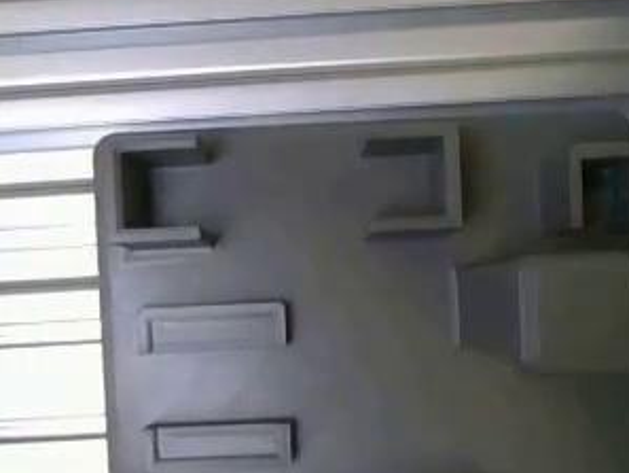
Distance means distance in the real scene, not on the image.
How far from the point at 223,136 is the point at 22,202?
88 mm

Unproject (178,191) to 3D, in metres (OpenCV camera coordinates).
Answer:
(-0.055, -0.017, 0.338)

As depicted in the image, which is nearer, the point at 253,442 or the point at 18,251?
the point at 253,442

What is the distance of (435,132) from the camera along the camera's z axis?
0.990 feet

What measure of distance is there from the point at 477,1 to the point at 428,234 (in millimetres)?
101

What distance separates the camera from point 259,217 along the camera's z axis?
0.336m

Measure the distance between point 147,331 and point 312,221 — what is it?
0.257 feet

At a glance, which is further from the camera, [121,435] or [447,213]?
[121,435]

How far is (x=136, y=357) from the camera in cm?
33.1

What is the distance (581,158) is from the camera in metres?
0.301

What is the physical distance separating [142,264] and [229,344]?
0.158ft

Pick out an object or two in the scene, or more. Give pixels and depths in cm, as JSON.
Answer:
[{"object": "fixture", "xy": [348, 410], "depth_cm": 32.9}]

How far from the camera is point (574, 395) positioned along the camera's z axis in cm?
33.1

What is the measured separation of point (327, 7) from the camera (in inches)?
13.84

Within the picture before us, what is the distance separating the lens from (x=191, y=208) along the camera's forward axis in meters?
0.337

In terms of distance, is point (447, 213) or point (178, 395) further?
point (178, 395)

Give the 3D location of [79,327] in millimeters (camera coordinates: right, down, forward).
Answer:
(-97, 38, 342)

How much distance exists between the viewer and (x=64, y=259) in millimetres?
343
